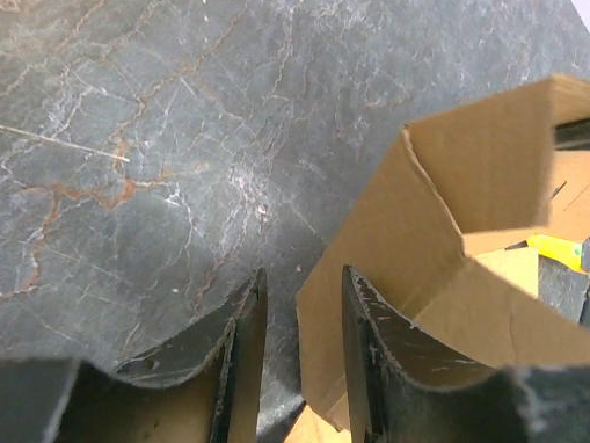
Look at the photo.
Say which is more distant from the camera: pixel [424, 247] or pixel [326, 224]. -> pixel [326, 224]
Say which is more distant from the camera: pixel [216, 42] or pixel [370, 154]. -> pixel [370, 154]
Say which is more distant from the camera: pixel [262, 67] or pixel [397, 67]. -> pixel [397, 67]
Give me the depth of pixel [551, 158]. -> 10.9cm
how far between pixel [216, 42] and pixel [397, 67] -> 13.9cm
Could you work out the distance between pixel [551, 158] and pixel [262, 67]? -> 17.1cm
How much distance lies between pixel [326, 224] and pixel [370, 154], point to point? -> 6.1cm
